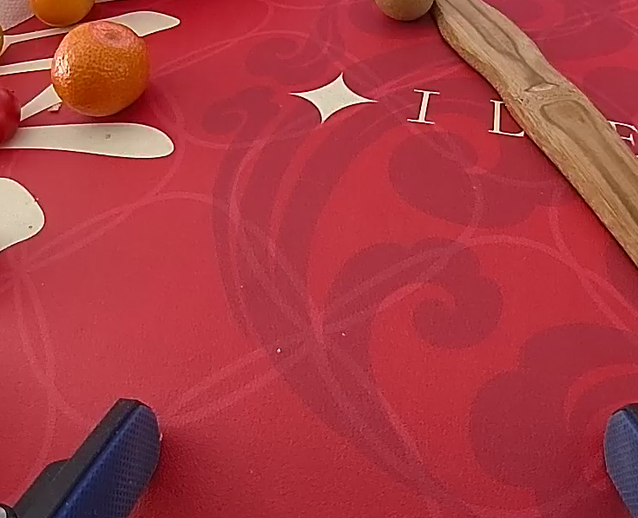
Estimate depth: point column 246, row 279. Approximately 13.8 cm
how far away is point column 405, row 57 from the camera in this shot Approximately 19.1 cm
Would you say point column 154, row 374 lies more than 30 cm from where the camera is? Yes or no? No
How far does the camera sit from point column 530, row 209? Approximately 14.4 cm
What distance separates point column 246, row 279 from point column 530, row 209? Approximately 8.1 cm
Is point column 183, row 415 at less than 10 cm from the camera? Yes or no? No
